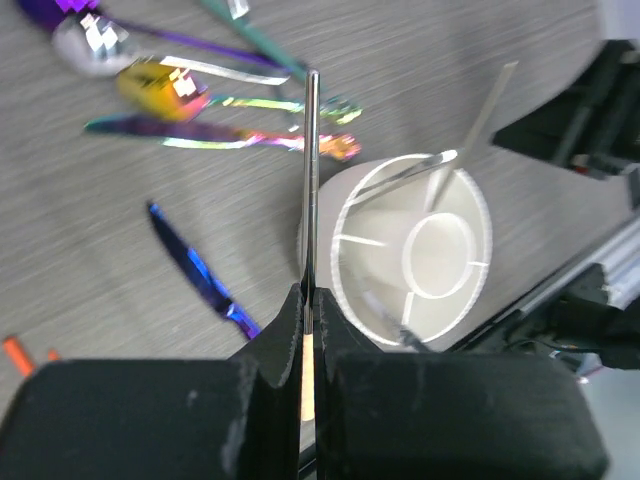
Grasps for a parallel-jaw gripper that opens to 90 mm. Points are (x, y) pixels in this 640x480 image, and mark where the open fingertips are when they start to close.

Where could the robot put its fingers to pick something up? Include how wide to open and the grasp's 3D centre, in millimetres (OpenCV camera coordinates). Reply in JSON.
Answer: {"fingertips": [[162, 56], [165, 135]], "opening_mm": 59, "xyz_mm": [-119, -111, 296]}

